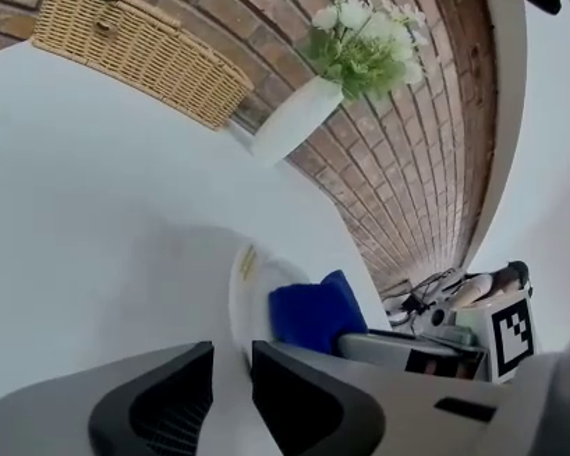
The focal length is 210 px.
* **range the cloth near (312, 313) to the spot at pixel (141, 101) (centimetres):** 31
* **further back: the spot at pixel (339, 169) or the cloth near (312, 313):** spot at pixel (339, 169)
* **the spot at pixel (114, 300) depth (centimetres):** 9
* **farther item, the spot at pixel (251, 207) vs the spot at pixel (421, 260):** spot at pixel (421, 260)
